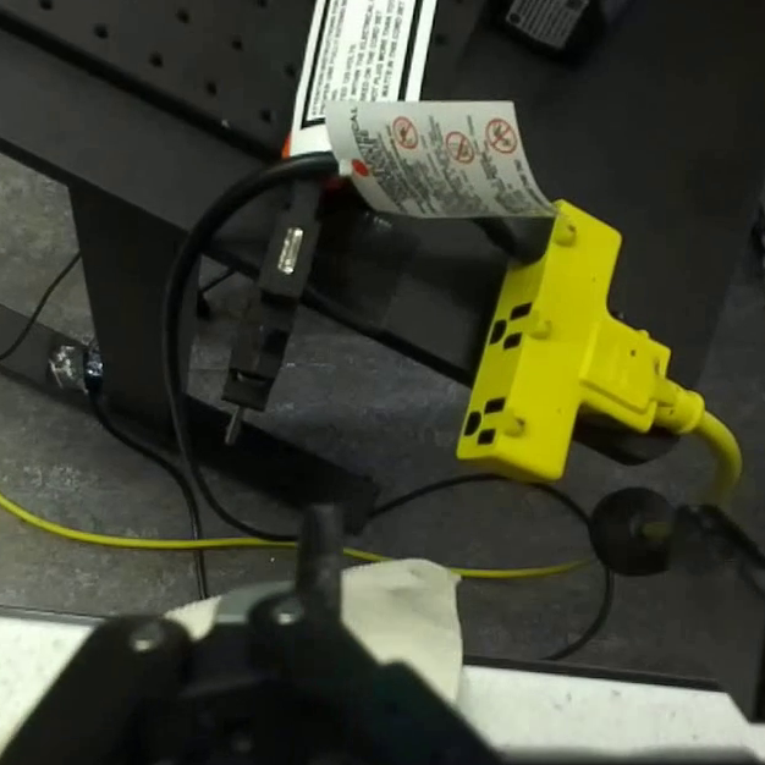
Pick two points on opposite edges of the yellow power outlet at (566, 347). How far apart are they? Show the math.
Actual size ≈ 7.8 cm
Edge pixels: (490, 325), (666, 376)
Size in the image = sqrt((666 - 490)^2 + (376 - 325)^2) = 183 px
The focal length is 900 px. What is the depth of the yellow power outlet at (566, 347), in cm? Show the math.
Distance from the camera = focal length * actual size / size in the image = 900 * 7.8 / 183 = 38.4 cm
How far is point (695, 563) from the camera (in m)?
0.153
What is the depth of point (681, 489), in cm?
140.8
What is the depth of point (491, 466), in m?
0.341
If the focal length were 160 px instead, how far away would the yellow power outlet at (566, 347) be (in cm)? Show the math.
Distance from the camera = focal length * actual size / size in the image = 160 * 7.8 / 183 = 6.8 cm
